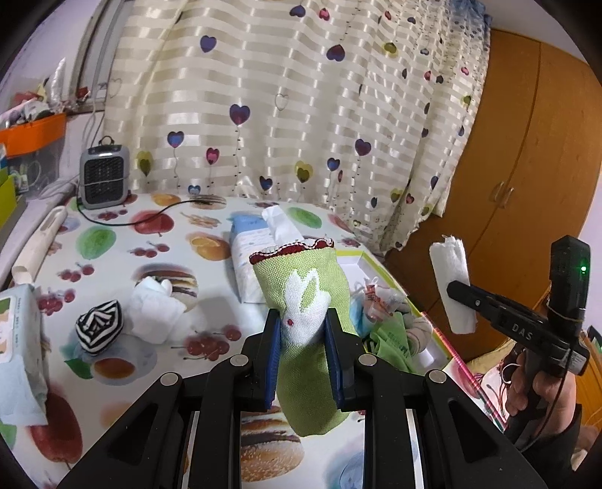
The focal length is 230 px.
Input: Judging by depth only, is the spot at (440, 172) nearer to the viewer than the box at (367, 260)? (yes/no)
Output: no
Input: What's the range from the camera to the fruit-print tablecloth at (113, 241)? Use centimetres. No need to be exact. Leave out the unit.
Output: 30
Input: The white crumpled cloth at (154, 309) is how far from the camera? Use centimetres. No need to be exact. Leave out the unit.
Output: 21
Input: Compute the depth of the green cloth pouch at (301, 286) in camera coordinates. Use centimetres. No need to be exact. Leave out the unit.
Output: 11
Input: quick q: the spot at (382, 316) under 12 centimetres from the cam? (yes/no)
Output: no
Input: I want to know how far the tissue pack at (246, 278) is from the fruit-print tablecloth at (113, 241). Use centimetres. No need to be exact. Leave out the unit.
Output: 26
